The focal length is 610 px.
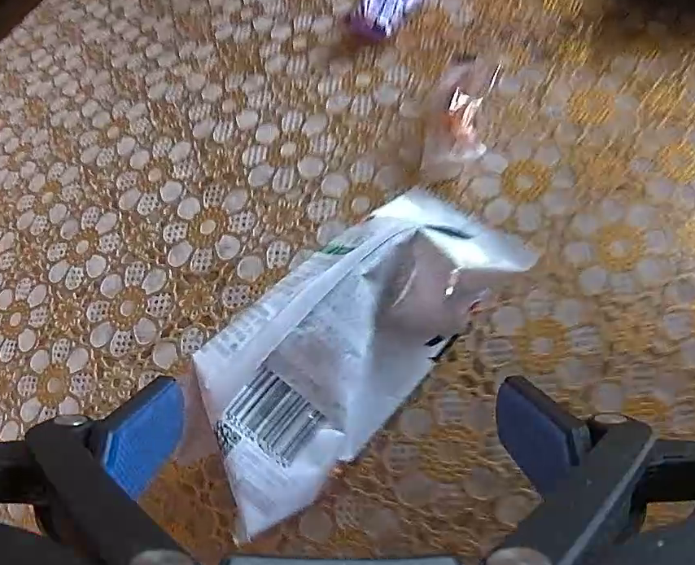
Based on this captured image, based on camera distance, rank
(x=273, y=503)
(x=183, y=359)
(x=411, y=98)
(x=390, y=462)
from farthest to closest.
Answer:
1. (x=411, y=98)
2. (x=183, y=359)
3. (x=390, y=462)
4. (x=273, y=503)

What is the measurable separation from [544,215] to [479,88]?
0.068 metres

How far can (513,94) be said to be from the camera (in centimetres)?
24.8

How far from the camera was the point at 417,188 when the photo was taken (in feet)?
0.786

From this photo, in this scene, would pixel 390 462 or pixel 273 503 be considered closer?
pixel 273 503

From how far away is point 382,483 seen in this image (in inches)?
7.74

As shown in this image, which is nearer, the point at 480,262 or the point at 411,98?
the point at 480,262

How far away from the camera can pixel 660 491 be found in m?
0.086

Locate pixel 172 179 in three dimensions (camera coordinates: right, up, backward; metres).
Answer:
(-0.081, 0.047, -0.272)

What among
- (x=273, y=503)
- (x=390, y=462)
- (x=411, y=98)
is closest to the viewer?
(x=273, y=503)

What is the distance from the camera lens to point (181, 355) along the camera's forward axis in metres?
0.233

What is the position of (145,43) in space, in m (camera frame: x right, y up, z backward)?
(-0.118, 0.137, -0.320)

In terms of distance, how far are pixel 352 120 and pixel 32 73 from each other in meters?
0.229

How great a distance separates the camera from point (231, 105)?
28.2 cm

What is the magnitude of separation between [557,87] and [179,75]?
0.191 metres

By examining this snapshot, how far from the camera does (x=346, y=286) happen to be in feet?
0.603

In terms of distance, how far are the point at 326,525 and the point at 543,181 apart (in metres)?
0.151

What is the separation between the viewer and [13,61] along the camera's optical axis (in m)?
0.351

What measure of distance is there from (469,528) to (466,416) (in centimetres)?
3.8

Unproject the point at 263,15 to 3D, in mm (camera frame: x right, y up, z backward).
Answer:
(-46, 144, -305)

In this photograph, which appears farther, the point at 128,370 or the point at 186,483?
the point at 128,370

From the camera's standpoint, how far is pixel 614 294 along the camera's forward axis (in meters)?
0.203

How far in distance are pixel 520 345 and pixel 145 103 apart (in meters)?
0.222
